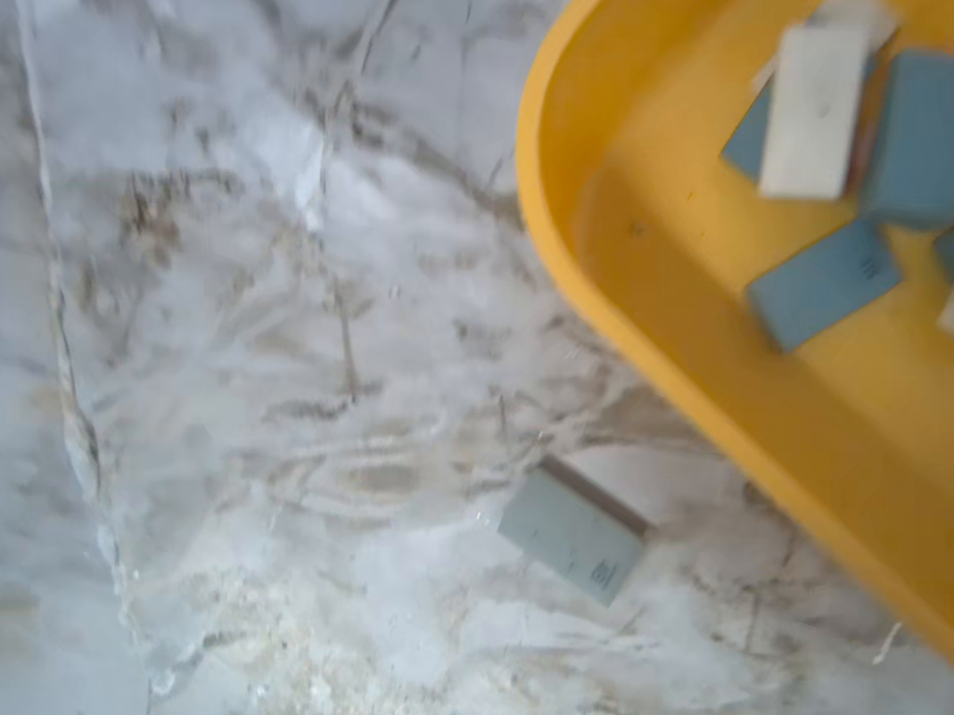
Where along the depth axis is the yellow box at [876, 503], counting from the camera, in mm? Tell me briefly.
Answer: From where the picture was taken, the yellow box at [876, 503] is about 204 millimeters away.
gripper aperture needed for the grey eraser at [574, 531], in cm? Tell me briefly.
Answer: A grasp on the grey eraser at [574, 531] requires a jaw opening of about 4.4 centimeters.
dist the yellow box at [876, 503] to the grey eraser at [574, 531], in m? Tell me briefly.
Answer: From the yellow box at [876, 503] to the grey eraser at [574, 531] it is 0.103 meters.
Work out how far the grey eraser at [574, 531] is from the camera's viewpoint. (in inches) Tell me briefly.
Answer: In camera coordinates, the grey eraser at [574, 531] has a depth of 7.7 inches.
